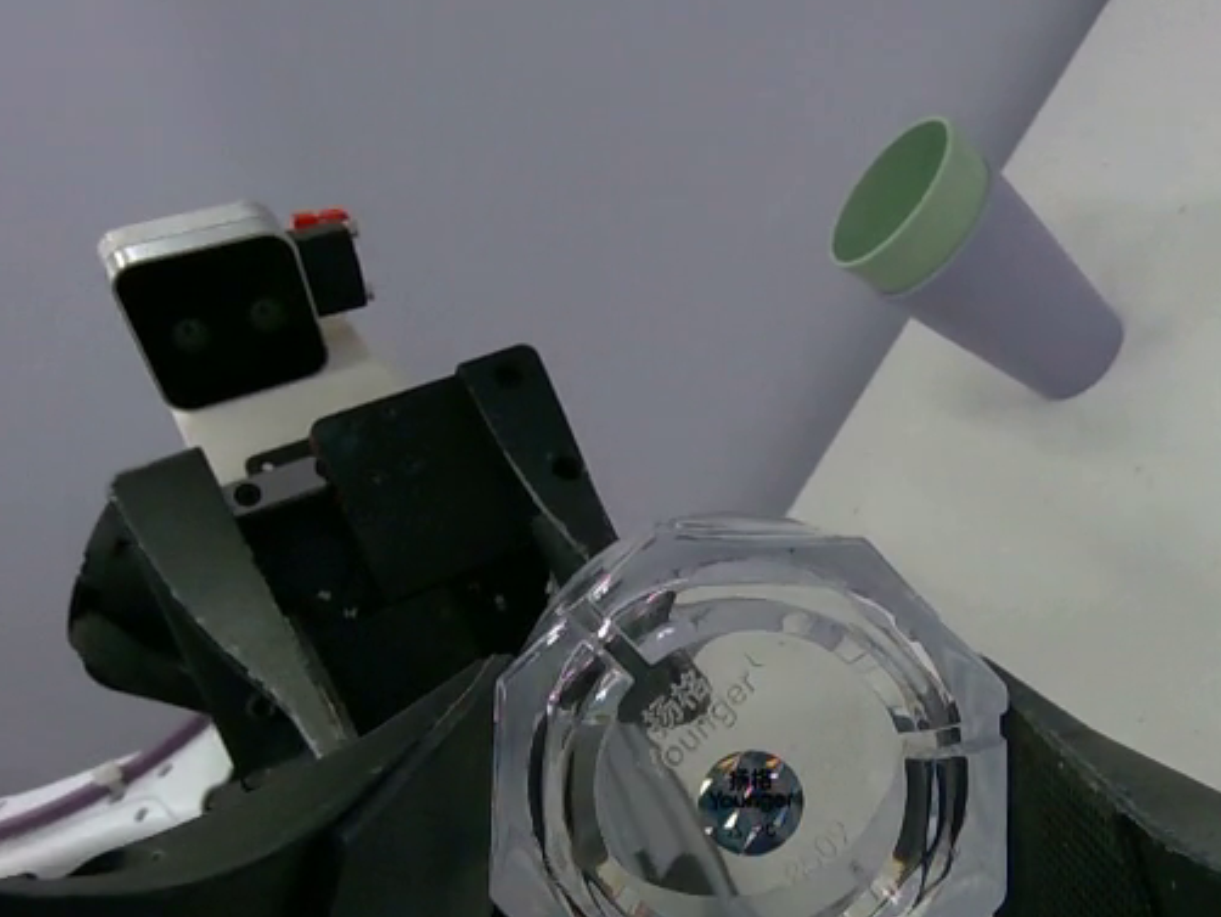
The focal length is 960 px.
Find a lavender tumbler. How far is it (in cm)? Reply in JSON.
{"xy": [935, 229], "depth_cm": 45.2}
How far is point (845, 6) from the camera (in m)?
0.677
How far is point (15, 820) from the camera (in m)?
0.368
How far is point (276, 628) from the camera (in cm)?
19.4
